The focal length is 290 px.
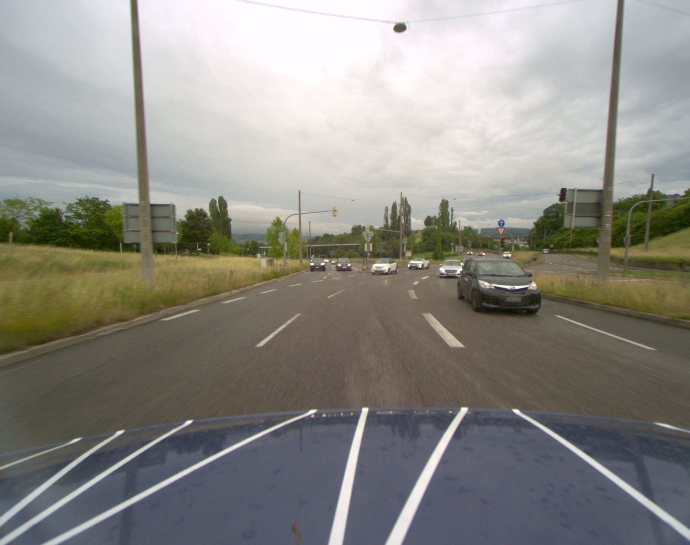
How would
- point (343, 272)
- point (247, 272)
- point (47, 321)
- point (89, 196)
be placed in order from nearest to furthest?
point (47, 321)
point (247, 272)
point (343, 272)
point (89, 196)

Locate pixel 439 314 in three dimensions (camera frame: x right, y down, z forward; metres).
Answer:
(2.80, 1.24, 8.44)

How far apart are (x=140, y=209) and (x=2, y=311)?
612cm

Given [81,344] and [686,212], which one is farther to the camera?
[686,212]

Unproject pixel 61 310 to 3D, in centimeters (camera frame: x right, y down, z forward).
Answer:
(-655, 87, 738)

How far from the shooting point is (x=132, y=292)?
10045 millimetres

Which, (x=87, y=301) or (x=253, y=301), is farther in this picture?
(x=253, y=301)

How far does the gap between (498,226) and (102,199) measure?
7295cm

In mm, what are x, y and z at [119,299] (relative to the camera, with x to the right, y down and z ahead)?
(-6689, 777, 9345)

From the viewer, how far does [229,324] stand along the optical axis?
8019mm

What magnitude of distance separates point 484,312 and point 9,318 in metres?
11.0

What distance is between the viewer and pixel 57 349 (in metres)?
5.90

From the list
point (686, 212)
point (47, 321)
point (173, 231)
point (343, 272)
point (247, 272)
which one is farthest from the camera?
point (686, 212)

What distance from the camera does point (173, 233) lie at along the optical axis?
1195 centimetres

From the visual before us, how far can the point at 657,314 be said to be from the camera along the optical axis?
7202 millimetres

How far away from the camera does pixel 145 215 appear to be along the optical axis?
11586 mm

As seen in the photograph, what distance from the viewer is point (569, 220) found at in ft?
36.4

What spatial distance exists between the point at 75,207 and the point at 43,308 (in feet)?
221

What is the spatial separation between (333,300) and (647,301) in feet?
33.5

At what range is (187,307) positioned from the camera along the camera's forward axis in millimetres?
10364

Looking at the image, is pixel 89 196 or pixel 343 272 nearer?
pixel 343 272

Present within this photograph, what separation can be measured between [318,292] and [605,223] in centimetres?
1235

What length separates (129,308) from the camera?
886 cm
